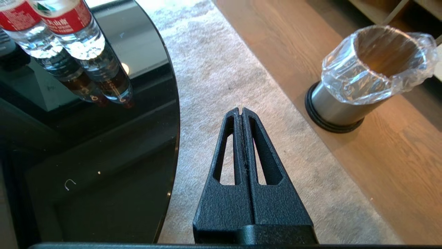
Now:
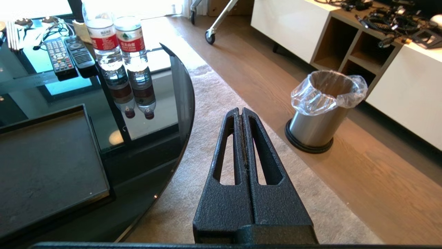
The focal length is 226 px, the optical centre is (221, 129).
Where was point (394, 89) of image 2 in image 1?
out of view
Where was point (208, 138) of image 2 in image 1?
[209, 112]
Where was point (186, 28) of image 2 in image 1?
out of view
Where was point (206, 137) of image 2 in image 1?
[207, 111]
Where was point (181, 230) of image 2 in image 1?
[178, 232]
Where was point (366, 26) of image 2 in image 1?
out of view
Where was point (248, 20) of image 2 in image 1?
out of view
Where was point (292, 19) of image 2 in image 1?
out of view
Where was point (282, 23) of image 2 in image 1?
out of view
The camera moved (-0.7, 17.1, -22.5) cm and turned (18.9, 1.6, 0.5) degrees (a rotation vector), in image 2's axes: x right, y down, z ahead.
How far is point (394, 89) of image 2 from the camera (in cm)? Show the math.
In image 1: out of view, so can't triangulate
Estimated depth ~ 98.2 cm
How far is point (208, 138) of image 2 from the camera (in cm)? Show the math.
In image 1: (209, 112)
Lens distortion: small
Corrected for the turn = (209, 112) rotated by (-18.9, -1.6, -0.5) degrees = (202, 188)
Disparity in y = 188 - 138 = 50 px
Pixels from centre = 188 - 129 = 59 px
Depth = (focal length * move down - pixels from centre * move ahead) / disparity = (226 * 17.1 - 59 * (-22.5)) / 50 = (3864.6 - (-1327.5)) / 50 = 5192.1 / 50 = 103.8 cm
